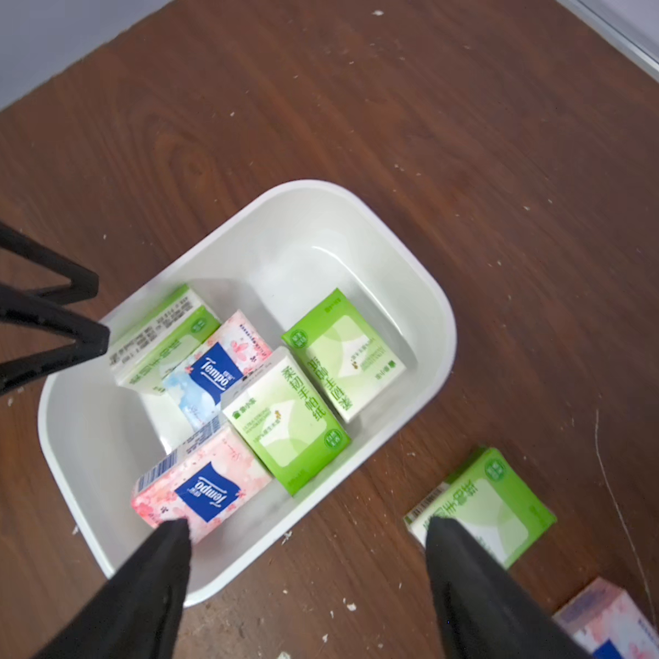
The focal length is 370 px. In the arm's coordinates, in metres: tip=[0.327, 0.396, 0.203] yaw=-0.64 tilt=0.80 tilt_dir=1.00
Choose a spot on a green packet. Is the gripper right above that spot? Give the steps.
Green packet: at (482, 495)
Going straight down, the gripper lands at: (311, 507)
Offset right in the picture ~ 0.106 m
Offset up in the picture ~ 0.004 m
Picture right, in the arm's axes = (cos(yaw), sin(yaw)) = (cos(-0.64), sin(-0.64)) = (0.802, -0.597)
Picture up, in the arm's axes = (-sin(yaw), cos(yaw)) = (0.597, 0.802)
Move = offset right * picture right + offset up * picture up = 0.106 * (0.802, -0.597) + 0.004 * (0.597, 0.802) = (0.087, -0.060) m
Goal = tip + move = (0.327, 0.396) + (0.087, -0.060) = (0.414, 0.336) m
Distance to move = sqrt(0.087**2 + (-0.060)**2) = 0.106 m
Lined up (within 0.02 m)? 0.106 >= 0.02, so no
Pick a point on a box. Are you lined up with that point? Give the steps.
Box: at (273, 406)
Going straight down, the gripper lands at: (311, 507)
Offset right in the picture ~ -0.024 m
Offset up in the picture ~ 0.053 m
Picture right, in the arm's axes = (cos(yaw), sin(yaw)) = (cos(-0.64), sin(-0.64)) = (0.802, -0.597)
Picture up, in the arm's axes = (-sin(yaw), cos(yaw)) = (0.597, 0.802)
Move = offset right * picture right + offset up * picture up = -0.024 * (0.802, -0.597) + 0.053 * (0.597, 0.802) = (0.012, 0.057) m
Goal = tip + move = (0.327, 0.396) + (0.012, 0.057) = (0.339, 0.453) m
Distance to move = sqrt(0.012**2 + 0.057**2) = 0.058 m
Lined up (within 0.02 m)? 0.058 >= 0.02, so no
